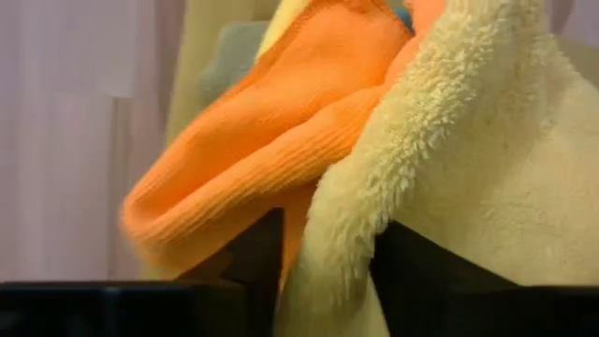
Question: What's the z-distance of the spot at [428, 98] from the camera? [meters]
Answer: about 0.088 m

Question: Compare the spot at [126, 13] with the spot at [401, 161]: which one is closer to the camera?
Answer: the spot at [401, 161]

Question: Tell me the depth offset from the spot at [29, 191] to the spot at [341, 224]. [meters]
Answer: about -0.107 m

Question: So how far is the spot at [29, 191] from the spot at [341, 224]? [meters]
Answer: about 0.209 m

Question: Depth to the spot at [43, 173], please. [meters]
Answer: about 0.186 m

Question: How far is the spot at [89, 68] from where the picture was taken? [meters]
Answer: about 0.182 m

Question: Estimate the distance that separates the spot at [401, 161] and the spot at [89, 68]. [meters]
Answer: about 0.194 m

